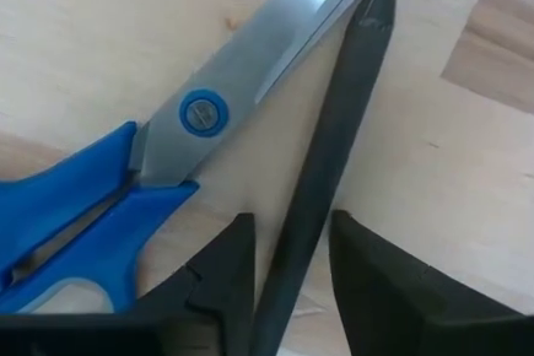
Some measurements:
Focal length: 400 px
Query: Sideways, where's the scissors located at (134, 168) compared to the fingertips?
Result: About 38 millimeters left.
